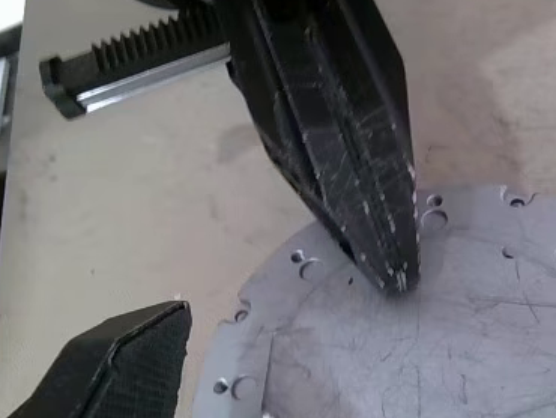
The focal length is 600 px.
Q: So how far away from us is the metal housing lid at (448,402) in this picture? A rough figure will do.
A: I'd say 94 millimeters.
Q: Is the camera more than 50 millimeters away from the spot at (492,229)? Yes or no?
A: yes
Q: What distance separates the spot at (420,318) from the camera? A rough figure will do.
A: Estimated at 103 millimeters.
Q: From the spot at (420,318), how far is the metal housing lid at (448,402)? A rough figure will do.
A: They're about 16 millimeters apart.
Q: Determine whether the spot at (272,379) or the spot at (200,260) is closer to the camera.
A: The nearer one is the spot at (272,379).
